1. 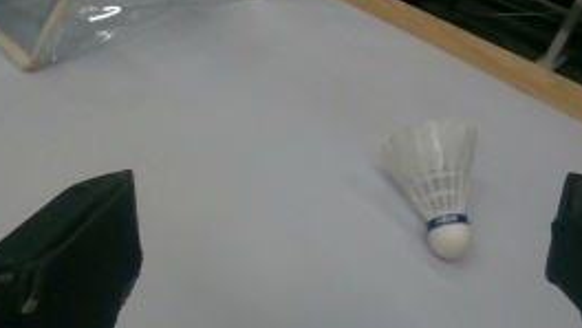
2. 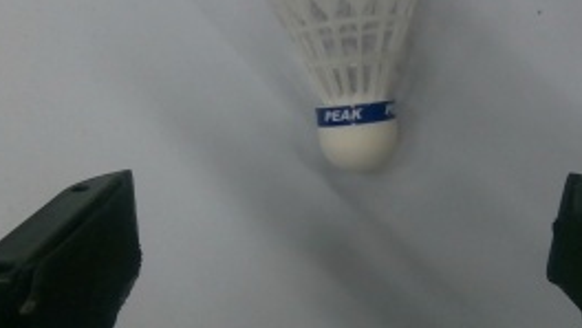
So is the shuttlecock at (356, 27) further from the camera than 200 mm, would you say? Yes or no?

No.

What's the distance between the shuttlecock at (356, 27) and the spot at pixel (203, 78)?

65 mm.

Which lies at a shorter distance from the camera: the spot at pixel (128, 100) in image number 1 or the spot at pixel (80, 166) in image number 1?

The spot at pixel (80, 166) in image number 1.

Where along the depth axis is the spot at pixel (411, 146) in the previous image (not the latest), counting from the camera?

298 mm.

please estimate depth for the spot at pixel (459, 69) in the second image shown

173 mm.

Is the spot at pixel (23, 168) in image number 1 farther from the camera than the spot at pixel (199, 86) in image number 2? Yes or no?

Yes.

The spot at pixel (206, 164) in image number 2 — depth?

173 mm.

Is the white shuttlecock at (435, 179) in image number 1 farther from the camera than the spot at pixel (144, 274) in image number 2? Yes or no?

Yes.

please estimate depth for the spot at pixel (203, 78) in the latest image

176 mm.

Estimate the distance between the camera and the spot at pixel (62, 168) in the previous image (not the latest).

316 mm.

